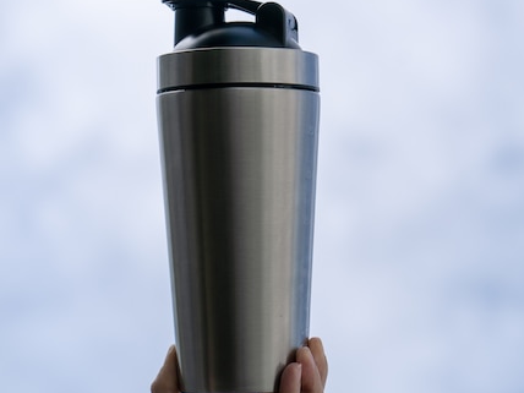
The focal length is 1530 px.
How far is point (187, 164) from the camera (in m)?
0.867
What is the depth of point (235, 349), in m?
0.870
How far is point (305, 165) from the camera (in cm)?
88.9
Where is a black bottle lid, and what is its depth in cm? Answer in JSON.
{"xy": [224, 33], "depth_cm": 86.6}
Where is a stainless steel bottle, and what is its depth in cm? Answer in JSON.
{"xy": [238, 191], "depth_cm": 86.2}
